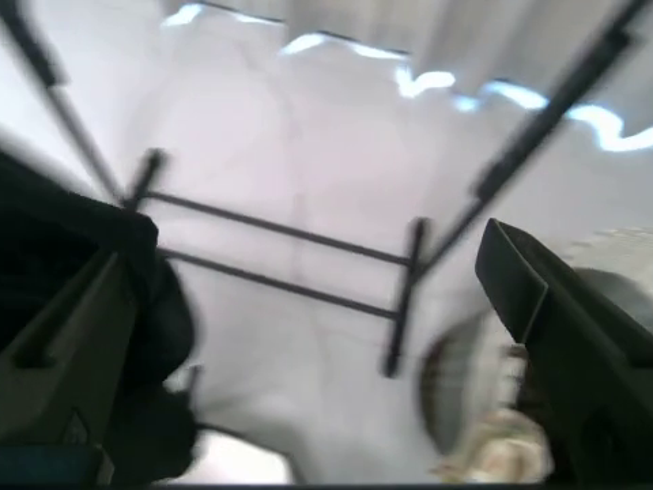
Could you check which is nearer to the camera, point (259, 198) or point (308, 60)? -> Point (259, 198).
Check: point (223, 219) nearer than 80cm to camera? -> no
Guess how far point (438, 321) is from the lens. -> 105.4cm.
